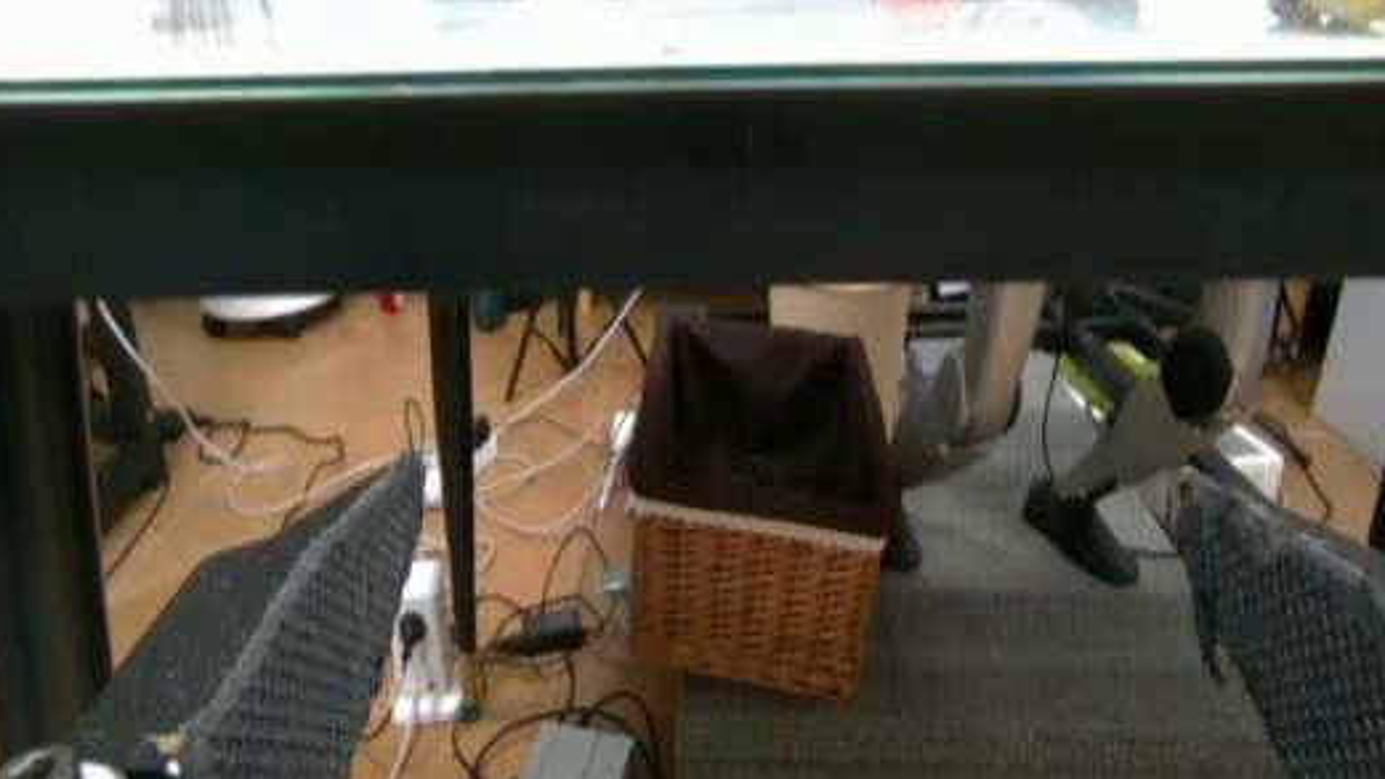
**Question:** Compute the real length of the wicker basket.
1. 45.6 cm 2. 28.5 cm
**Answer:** 2

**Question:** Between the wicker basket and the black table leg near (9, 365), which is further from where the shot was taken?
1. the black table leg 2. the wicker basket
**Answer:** 2

